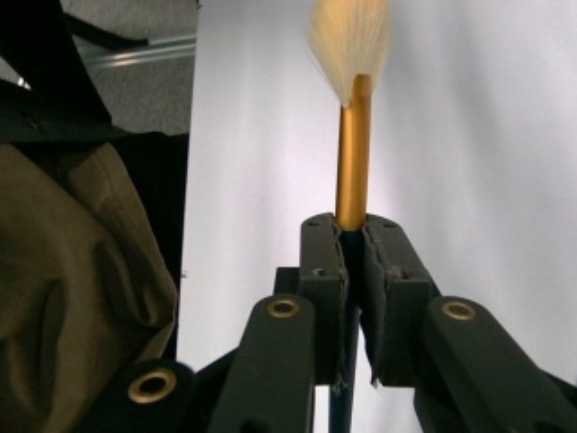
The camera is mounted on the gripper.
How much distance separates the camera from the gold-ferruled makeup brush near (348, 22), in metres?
Close to 0.085 m.
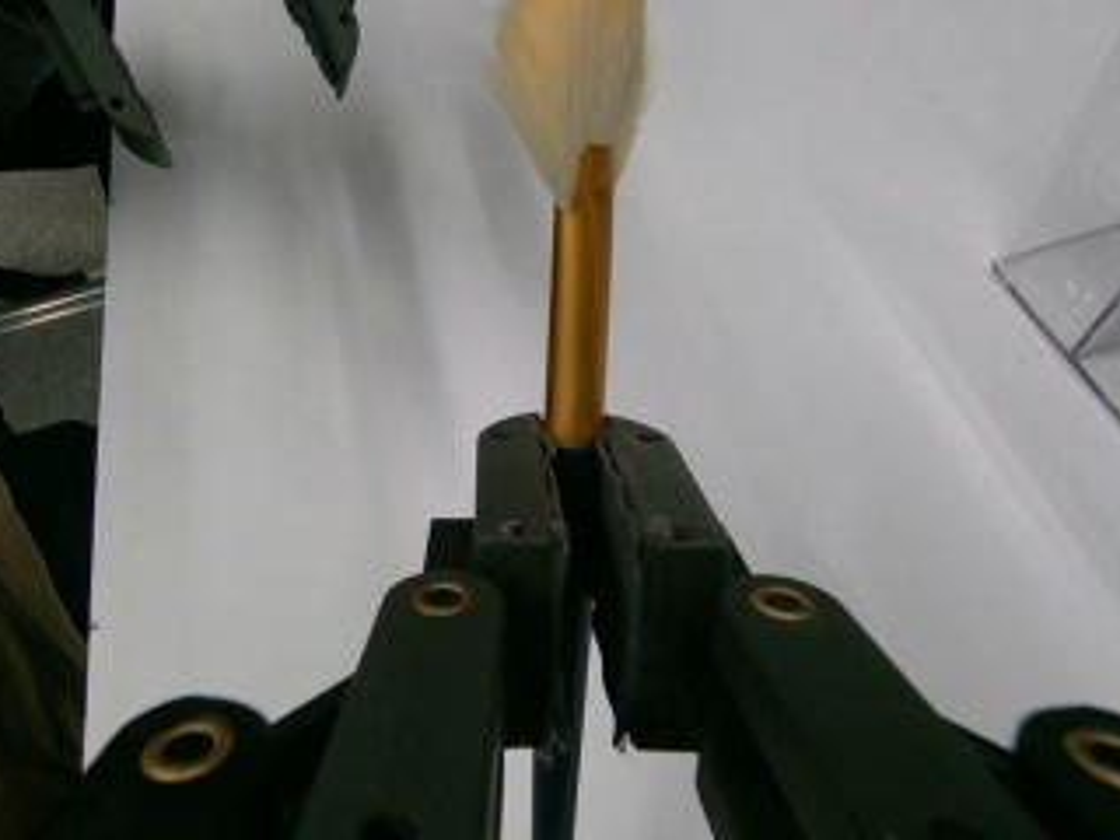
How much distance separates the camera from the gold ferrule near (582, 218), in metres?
Close to 0.091 m.
